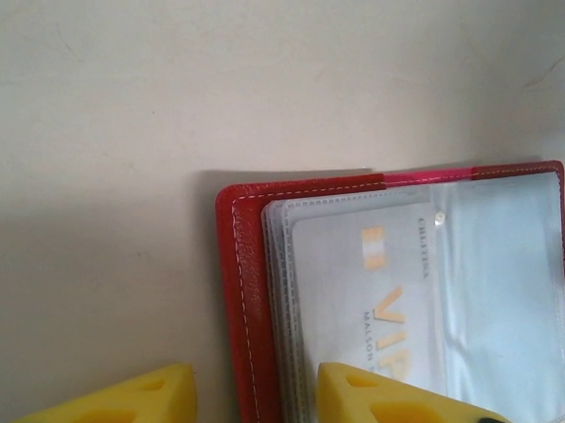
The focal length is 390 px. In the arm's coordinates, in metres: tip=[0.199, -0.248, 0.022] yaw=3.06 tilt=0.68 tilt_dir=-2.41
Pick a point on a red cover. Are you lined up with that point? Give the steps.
Red cover: at (240, 202)
Spot straight below the gripper: (252, 380)
Gap right in the image ≈ -0.003 m
Gap up in the image ≈ 0.043 m
Image right, in the arm's axes = (cos(yaw), sin(yaw)) = (cos(3.06), sin(3.06)) = (-0.997, 0.082)
Image up, in the arm's axes = (-sin(yaw), cos(yaw)) = (-0.082, -0.997)
Move = gap right × image right + gap up × image up = -0.003 × (-0.997, 0.082) + 0.043 × (-0.082, -0.997) = (-0.001, -0.043) m
New position = tip + move = (0.199, -0.248) + (-0.001, -0.043) = (0.198, -0.291) m
Distance to move = √((-0.001)² + (-0.043)²) = 0.043 m
Lined up (within 0.02 m)? 0.043 ≥ 0.02, so no
